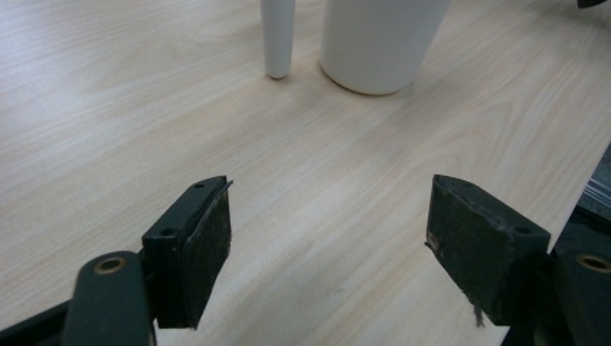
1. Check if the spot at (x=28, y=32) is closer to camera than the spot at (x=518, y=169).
nope
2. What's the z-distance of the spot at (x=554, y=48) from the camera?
Somewhere near 28 cm.
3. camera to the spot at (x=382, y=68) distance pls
It's about 19 cm away.
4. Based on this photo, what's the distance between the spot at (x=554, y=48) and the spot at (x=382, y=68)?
That's roughly 20 cm.
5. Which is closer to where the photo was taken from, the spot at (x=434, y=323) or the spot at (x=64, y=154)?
the spot at (x=434, y=323)
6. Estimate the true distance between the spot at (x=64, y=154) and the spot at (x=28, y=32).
13 cm or so.
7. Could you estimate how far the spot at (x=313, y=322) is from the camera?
Close to 12 cm.
